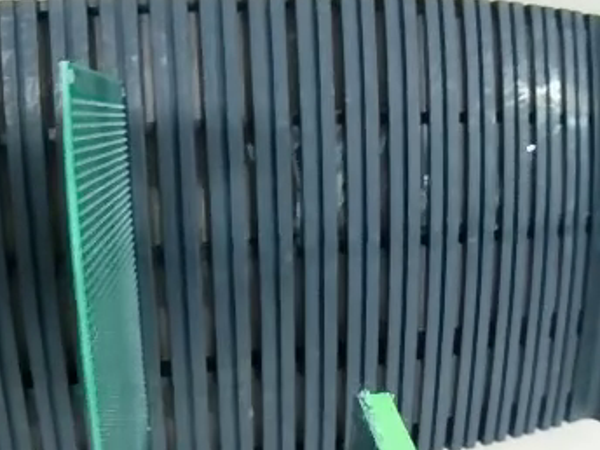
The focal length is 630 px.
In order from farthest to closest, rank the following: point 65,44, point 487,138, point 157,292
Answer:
1. point 487,138
2. point 157,292
3. point 65,44

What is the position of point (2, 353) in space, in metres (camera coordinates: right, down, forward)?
(-0.100, 0.043, 0.194)

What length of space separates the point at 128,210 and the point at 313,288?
2.78 inches

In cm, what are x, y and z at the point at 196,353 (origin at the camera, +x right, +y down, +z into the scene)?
(-3.5, 4.4, 21.2)

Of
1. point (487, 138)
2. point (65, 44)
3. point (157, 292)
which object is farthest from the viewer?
point (487, 138)

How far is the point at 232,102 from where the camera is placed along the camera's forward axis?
0.662 feet

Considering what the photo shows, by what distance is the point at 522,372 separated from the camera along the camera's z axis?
25.5 centimetres

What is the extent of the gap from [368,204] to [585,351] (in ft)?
0.425

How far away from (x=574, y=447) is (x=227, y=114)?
252mm

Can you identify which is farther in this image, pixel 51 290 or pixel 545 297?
pixel 545 297

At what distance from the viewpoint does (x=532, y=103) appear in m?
0.237

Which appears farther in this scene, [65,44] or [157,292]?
[157,292]

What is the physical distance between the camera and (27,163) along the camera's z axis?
0.187 meters

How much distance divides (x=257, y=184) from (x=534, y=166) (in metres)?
0.113

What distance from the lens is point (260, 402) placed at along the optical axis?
0.740 ft

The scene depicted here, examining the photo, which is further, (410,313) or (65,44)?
(410,313)

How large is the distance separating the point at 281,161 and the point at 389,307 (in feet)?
0.225

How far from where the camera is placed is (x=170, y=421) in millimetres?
218

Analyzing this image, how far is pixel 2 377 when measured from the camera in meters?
0.196

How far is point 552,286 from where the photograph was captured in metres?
0.250

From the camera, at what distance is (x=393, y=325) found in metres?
0.233

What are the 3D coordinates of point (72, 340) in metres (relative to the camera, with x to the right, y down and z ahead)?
(-0.077, 0.039, 0.202)

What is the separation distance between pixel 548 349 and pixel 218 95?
0.564 ft
